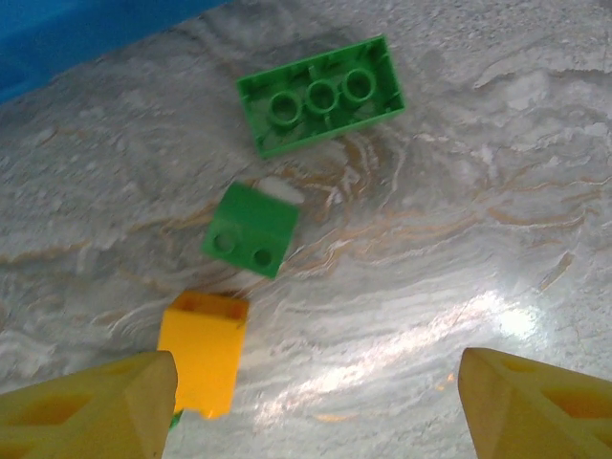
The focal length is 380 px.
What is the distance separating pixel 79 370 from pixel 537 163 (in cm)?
24.3

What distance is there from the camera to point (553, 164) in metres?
0.187

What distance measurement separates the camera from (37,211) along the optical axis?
0.537ft

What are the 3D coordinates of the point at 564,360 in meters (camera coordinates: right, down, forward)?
(0.134, 0.069, 0.196)

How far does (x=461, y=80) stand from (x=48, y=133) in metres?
0.190

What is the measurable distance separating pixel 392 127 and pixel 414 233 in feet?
0.170

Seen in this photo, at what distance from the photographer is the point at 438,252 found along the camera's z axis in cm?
18.4

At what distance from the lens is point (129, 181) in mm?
167

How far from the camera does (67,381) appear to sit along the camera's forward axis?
74mm

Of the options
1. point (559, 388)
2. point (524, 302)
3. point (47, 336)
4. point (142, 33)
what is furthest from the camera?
point (524, 302)

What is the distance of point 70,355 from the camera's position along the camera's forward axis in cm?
17.0

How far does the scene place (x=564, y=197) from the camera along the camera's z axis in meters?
0.189

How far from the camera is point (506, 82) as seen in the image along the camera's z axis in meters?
0.181

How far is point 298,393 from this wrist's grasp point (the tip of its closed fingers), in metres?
0.101

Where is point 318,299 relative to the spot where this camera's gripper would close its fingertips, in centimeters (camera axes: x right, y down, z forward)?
(0.3, -0.2, 8.7)

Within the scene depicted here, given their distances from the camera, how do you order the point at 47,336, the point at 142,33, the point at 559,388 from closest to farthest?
the point at 559,388, the point at 142,33, the point at 47,336

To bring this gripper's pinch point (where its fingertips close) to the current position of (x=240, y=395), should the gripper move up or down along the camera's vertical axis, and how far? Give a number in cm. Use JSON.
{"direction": "down", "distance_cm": 4.5}

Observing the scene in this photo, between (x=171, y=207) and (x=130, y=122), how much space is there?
0.134ft

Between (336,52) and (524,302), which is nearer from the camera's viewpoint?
(336,52)

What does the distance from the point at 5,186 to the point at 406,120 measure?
0.182 metres

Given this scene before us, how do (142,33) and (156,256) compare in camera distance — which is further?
(156,256)

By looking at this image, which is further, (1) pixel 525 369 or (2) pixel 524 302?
(2) pixel 524 302

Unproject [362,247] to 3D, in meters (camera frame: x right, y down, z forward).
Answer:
(0.025, 0.008, 0.180)

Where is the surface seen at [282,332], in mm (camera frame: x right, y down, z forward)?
(-13, 49, 179)

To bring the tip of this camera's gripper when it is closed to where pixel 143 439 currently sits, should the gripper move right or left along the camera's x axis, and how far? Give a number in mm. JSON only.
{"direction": "left", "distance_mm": 36}

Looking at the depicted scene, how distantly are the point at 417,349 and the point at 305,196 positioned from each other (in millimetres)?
95

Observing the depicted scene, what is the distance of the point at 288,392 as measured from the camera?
0.598ft
